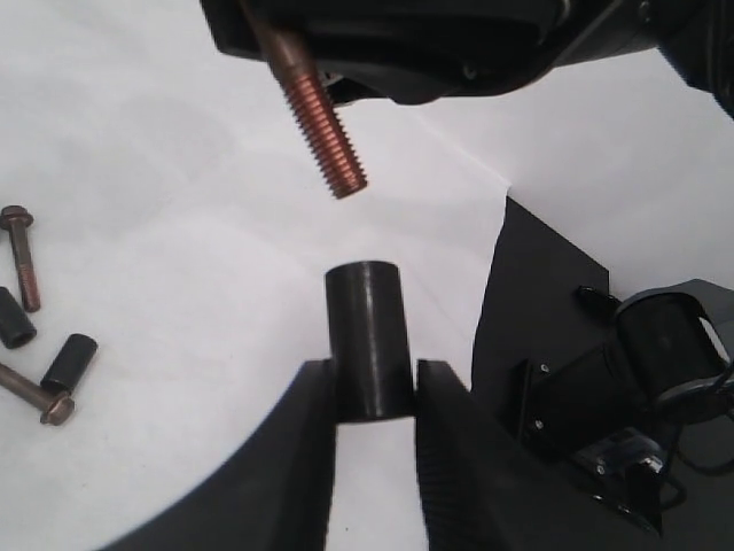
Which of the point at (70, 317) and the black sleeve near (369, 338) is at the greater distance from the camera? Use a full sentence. Of the point at (70, 317) and the black sleeve near (369, 338), the one farther from the camera is the point at (70, 317).
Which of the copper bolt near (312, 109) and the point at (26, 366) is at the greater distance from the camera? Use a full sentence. Of the copper bolt near (312, 109) and the point at (26, 366), the one farther from the camera is the point at (26, 366).
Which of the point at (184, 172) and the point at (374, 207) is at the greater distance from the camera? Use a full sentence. Of the point at (184, 172) and the point at (374, 207), the one farther from the camera is the point at (374, 207).
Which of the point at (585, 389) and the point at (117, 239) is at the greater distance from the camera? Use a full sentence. Of the point at (585, 389) and the point at (117, 239), the one farther from the camera is the point at (585, 389).
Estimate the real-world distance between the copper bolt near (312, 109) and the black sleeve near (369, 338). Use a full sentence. A straight line from the copper bolt near (312, 109) to the black sleeve near (369, 338) would be 47 millimetres long.
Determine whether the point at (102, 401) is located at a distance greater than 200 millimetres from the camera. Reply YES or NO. YES
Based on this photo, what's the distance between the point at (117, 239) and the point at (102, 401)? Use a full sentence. The 3D distance between the point at (117, 239) and the point at (102, 401) comes to 126 millimetres.
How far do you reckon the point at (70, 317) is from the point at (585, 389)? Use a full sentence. Taking depth into account, the point at (70, 317) and the point at (585, 389) are 402 millimetres apart.
